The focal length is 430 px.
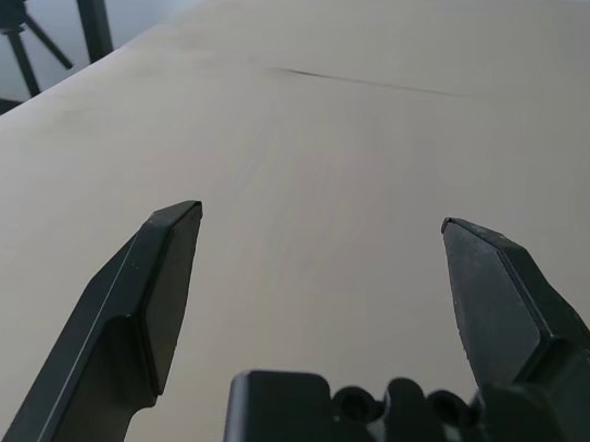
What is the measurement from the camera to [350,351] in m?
0.169

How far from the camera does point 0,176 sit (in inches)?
10.27

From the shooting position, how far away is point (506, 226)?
22.9cm

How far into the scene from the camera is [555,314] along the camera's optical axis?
7.9 centimetres

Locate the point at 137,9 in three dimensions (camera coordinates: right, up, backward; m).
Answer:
(-0.516, 0.694, -1.380)

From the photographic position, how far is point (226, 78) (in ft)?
1.253

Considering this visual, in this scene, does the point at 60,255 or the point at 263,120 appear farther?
the point at 263,120

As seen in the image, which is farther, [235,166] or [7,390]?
[235,166]

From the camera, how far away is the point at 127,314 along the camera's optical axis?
76mm

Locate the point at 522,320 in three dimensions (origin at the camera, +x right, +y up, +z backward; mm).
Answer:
(43, -19, -82)

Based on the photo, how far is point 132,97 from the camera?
351 mm

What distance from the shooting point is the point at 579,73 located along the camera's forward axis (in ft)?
1.290

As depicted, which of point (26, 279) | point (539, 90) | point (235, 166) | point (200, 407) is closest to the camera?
point (200, 407)

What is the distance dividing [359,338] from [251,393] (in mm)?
121

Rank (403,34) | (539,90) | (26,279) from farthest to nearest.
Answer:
1. (403,34)
2. (539,90)
3. (26,279)

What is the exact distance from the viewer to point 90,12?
0.988 m

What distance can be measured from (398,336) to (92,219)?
166 millimetres

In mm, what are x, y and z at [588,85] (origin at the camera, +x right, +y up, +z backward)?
(259, 120, -374)

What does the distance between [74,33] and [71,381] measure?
1701 mm

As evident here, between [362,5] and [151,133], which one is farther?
[362,5]

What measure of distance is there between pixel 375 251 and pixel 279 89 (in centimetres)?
20.4

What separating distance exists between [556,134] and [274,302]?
0.250 meters
